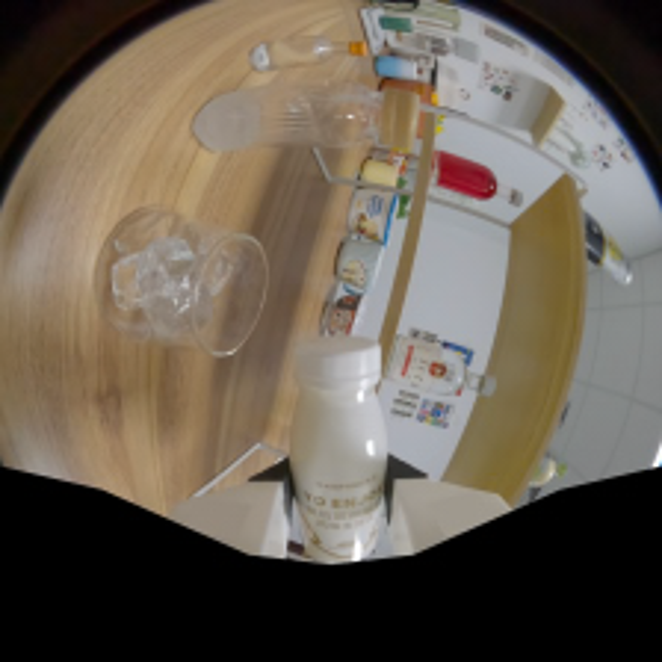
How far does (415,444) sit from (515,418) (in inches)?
79.10

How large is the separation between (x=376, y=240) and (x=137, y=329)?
56.3 cm

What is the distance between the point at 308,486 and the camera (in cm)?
9.8

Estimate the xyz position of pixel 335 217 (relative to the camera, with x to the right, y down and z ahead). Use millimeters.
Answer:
(9, -236, 490)

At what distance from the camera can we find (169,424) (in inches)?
7.45

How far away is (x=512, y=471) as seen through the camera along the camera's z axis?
0.574 ft

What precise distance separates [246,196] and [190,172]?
0.080 meters

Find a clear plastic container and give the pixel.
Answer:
[288,119]

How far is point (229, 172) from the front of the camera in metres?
0.173

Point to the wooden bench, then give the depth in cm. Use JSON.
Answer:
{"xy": [178, 178], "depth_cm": 12.9}

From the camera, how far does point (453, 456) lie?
13.39 inches

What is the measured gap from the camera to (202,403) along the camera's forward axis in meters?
0.237

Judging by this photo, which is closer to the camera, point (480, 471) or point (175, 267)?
point (175, 267)

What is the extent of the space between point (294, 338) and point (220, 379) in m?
0.218

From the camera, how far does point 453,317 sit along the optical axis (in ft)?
6.179

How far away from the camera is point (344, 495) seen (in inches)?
3.73

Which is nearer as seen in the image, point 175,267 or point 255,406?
point 175,267

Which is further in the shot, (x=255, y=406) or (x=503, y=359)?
(x=255, y=406)

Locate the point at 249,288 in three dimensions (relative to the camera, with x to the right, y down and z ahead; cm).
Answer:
(-4.8, -2.7, 14.7)
